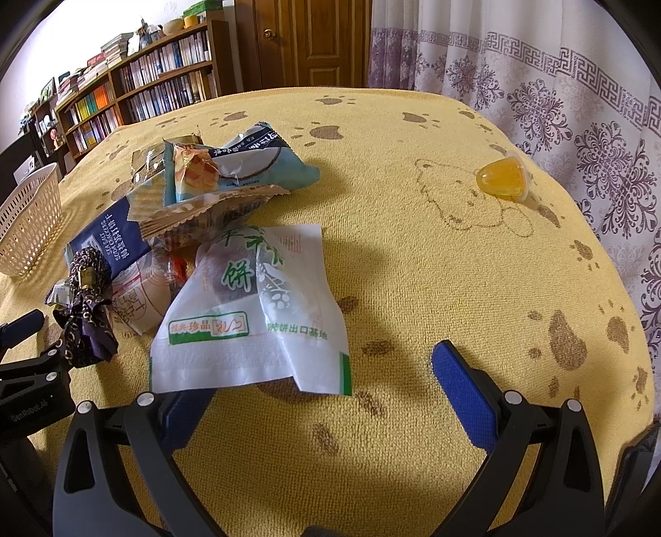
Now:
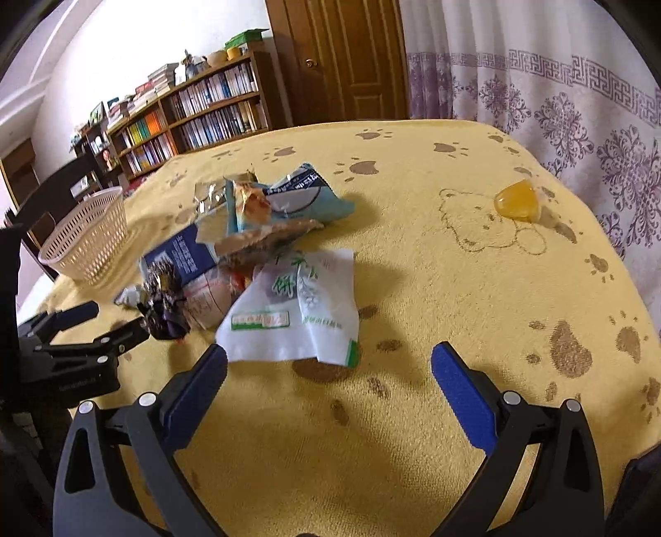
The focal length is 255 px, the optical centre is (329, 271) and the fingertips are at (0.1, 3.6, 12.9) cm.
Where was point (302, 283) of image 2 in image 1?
[263, 272]
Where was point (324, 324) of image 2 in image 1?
[301, 333]
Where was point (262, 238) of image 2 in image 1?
[206, 209]
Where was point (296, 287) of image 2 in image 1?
[256, 278]
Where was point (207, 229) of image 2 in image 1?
[140, 204]
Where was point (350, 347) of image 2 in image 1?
[341, 364]
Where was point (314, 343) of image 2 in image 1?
[288, 358]
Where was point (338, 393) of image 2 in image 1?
[320, 416]
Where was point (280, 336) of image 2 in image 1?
[237, 349]
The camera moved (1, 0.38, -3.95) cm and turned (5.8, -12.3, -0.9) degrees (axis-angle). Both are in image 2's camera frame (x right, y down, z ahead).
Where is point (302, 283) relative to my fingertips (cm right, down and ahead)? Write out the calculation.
Match in image 1: (263, 272)
Lens distortion: small
Corrected for the turn = (263, 272) rotated by (-5.8, 12.3, 0.9) degrees = (319, 297)
Disparity in x = 319 - 302 = 17 px
Pixels from centre = 319 - 329 = -10 px
Depth = (focal length × move right - pixels from centre × move ahead) / disparity = (255 × 1 - (-10) × (-3.95)) / 17 = (255 - 39.5) / 17 = 215.5 / 17 = 12.7 cm
Right of the camera = (x - centre x) × depth / focal length = (302 - 329) × 12.7 / 255 = -1.3 cm
Down from the camera = (y - centre y) × depth / focal length = (283 - 271) × 12.7 / 255 = 0.6 cm
From the fingertips = (right, down, depth) - fingertips = (-1.3, 0.6, 12.7) - (0.1, 3.6, 12.9) = (-1.4, -3.0, -0.2) cm
Between the fingers? no
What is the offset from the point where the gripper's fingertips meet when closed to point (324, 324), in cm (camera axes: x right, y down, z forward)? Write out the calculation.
Match in image 1: (301, 333)
Lens distortion: small
Corrected for the turn = (301, 333) rotated by (-5.8, 12.3, 0.9) degrees = (355, 361)
Disparity in y = 361 - 324 = 37 px
Pixels from centre = 361 - 271 = 90 px
Depth = (focal length × move down - pixels from centre × move ahead) / disparity = (255 × 0.38 - 90 × (-3.95)) / 37 = (96.9 - (-355.5)) / 37 = 452.4 / 37 = 12.2 cm
Right of the camera = (x - centre x) × depth / focal length = (324 - 329) × 12.2 / 255 = -0.2 cm
Down from the camera = (y - centre y) × depth / focal length = (324 - 271) × 12.2 / 255 = 2.5 cm
From the fingertips = (right, down, depth) - fingertips = (-0.2, 2.5, 12.2) - (0.1, 3.6, 12.9) = (-0.3, -1.1, -0.7) cm
Between the fingers? maybe
